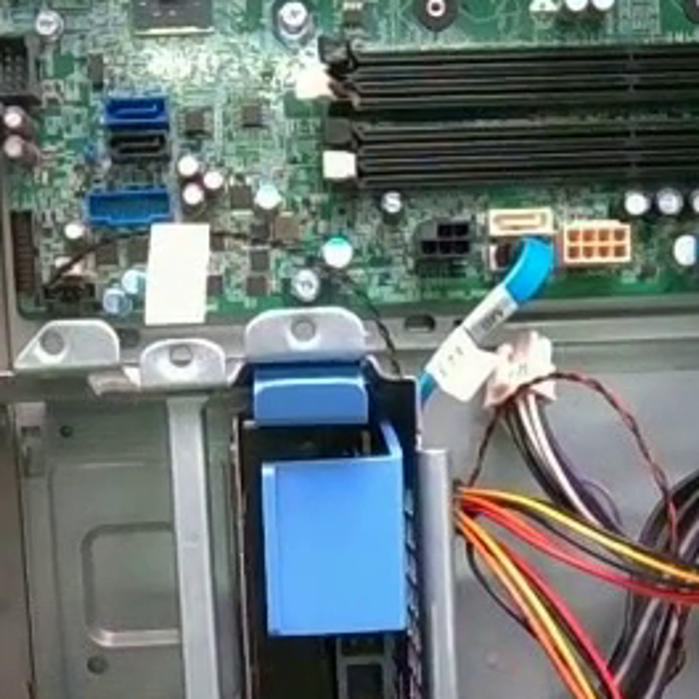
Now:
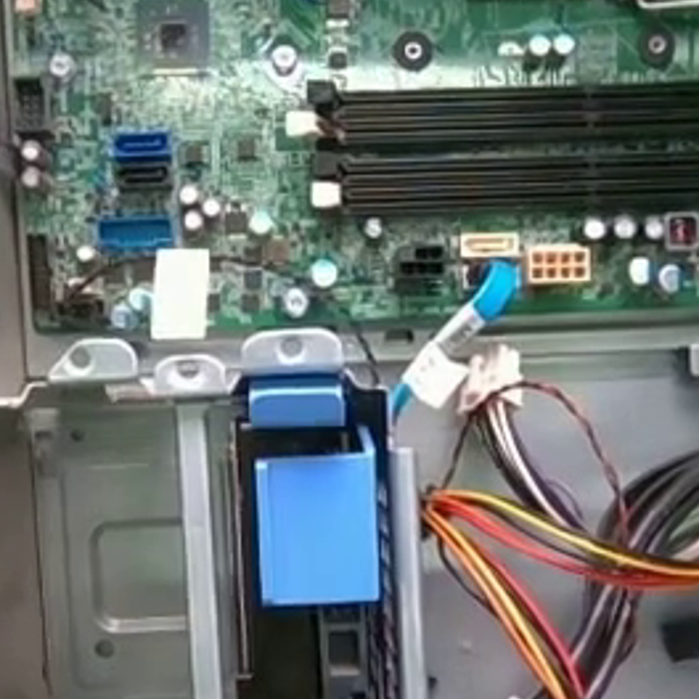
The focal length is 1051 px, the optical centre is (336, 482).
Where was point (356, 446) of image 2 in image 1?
[379, 447]
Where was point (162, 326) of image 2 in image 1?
[157, 311]
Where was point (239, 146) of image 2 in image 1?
[244, 113]
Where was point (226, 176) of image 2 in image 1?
[230, 145]
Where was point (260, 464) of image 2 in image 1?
[267, 468]
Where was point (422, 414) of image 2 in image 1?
[446, 408]
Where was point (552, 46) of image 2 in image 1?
[589, 1]
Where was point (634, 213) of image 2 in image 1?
[679, 186]
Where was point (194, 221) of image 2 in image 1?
[195, 195]
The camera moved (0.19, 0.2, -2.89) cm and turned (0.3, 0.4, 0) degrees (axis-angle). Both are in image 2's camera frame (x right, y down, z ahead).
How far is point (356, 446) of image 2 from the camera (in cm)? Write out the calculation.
Same point in image 1: (379, 447)
Lens distortion: small
Without the rotation = (379, 447) rotated by (-0.3, -0.4, 0) degrees = (372, 453)
Parallax in x = 372 - 356 = 16 px
Pixels from centre = 372 - 336 = 36 px
Depth = (focal length · move right - pixels from centre · move ahead) / parallax = (1051 · 0.19 - 36 · (-2.89)) / 16 = (199.69 - (-104.04)) / 16 = 303.73 / 16 = 19.0 cm
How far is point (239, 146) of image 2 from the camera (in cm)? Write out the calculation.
Same point in image 1: (244, 113)
Lens distortion: small
Without the rotation = (244, 113) rotated by (-0.3, -0.4, 0) degrees = (237, 119)
Parallax in y = 119 - 146 = -27 px
Pixels from centre = 119 - 482 = -363 px
Depth = (focal length · move down - pixels from centre · move ahead) / parallax = (1051 · 0.2 - (-363) · (-2.89)) / (-27) = (210.2 - 1049.07) / (-27) = -838.87 / (-27) = 31.1 cm
